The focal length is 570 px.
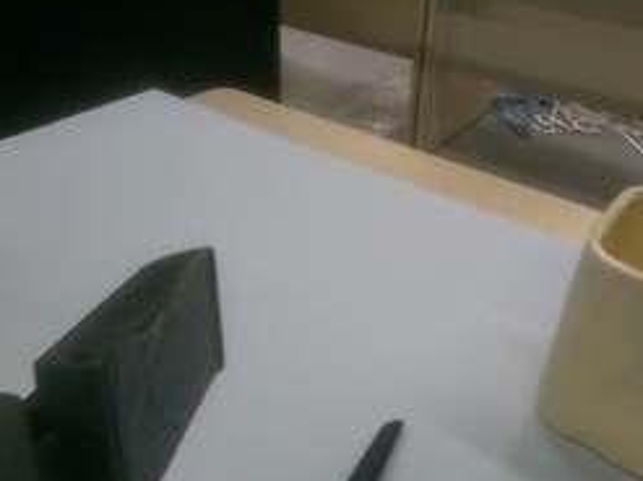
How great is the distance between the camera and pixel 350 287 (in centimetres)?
36.5

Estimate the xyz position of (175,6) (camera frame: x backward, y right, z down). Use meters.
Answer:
(-1.450, -0.358, -0.584)

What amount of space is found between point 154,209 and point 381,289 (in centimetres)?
19.0

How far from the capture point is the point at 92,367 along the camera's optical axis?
0.066 metres

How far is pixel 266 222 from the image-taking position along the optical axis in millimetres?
427

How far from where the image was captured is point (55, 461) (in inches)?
2.64

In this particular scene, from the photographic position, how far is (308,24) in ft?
6.399

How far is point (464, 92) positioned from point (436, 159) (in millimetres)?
1548

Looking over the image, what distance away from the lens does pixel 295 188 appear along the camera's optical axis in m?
0.468

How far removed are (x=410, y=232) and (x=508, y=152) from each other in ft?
5.549

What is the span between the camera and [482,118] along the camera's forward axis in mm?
2192

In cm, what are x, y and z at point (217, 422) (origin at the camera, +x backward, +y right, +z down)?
(-28.5, -5.0, 8.9)

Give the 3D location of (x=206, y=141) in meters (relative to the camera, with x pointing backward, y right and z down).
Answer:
(-0.538, -0.104, -0.092)

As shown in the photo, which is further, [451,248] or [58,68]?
[58,68]

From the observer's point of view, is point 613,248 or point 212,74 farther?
point 212,74

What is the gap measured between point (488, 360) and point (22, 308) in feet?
0.897

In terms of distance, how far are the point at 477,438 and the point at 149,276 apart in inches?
9.04

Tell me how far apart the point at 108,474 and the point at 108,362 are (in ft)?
0.043

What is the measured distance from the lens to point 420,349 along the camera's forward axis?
1.053ft

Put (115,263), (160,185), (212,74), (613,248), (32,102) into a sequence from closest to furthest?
(613,248) → (115,263) → (160,185) → (32,102) → (212,74)

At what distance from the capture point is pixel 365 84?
91.22 inches

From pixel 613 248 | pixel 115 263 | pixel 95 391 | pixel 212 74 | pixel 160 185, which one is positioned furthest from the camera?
pixel 212 74

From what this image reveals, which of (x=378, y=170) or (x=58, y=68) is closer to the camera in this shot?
(x=378, y=170)
